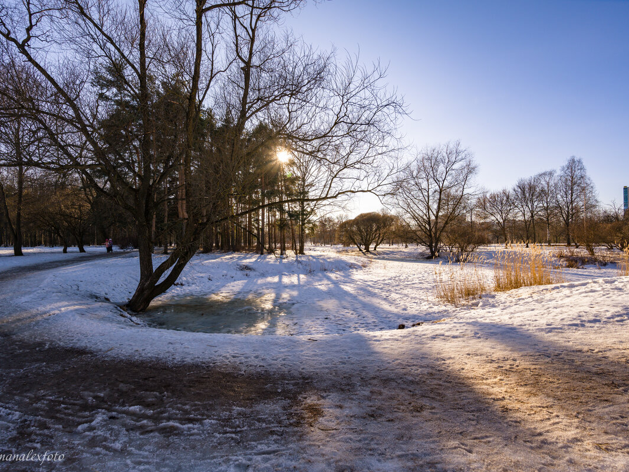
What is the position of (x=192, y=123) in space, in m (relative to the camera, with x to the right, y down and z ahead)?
(-2.73, -2.53, 6.61)

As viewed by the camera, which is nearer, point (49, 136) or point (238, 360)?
point (238, 360)

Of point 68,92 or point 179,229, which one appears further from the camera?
point 179,229

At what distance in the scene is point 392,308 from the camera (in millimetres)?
8357

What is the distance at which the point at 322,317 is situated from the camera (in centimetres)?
773

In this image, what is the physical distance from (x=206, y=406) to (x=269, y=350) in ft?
4.61

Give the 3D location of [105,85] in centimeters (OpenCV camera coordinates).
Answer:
(-474, -341, 669)

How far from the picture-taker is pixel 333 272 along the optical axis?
17386mm

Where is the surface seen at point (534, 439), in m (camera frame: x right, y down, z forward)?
(1.37, 1.27, 1.87)

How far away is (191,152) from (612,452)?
7309 millimetres

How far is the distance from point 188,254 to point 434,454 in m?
6.77

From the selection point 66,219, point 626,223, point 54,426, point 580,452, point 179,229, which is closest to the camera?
point 580,452

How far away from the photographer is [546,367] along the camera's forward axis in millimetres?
2916

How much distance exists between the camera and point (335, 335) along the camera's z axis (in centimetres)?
450

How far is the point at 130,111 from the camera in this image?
6509mm

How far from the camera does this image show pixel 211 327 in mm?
6872

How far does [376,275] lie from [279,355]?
489 inches

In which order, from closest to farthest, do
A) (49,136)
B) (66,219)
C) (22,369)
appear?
1. (22,369)
2. (49,136)
3. (66,219)

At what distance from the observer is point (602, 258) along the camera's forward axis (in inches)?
639

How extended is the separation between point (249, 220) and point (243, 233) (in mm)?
21183

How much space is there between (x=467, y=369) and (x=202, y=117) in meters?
10.1

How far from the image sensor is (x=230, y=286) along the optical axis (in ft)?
42.4

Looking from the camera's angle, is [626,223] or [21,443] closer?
[21,443]
